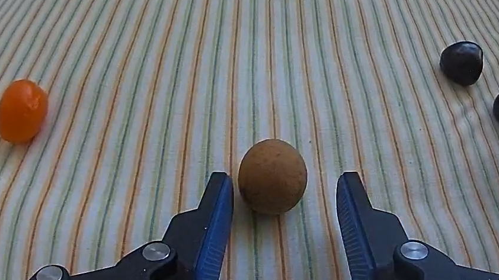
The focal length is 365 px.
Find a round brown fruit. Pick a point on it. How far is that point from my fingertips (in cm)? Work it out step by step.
Where the fingertips would meet: pixel (284, 184), depth ≈ 13.1 cm
Round brown fruit: pixel (273, 176), depth ≈ 11.8 cm
Ahead = object depth - fingertip depth = 11.8 - 13.1 = -1.3 cm
Right of the fingertips ≈ -0.4 cm
Down from the fingertips ≈ -0.6 cm
Straight-line distance = √(ahead² + right² + down²) = √((-1.3)² + (-0.4)² + (-0.6)²) = 1.5 cm
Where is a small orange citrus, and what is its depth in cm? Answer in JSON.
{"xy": [21, 111], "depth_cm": 12.2}
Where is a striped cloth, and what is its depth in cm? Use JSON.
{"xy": [173, 27], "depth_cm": 18.7}
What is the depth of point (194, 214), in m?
0.098
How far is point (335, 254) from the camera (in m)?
0.119
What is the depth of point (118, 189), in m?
0.124
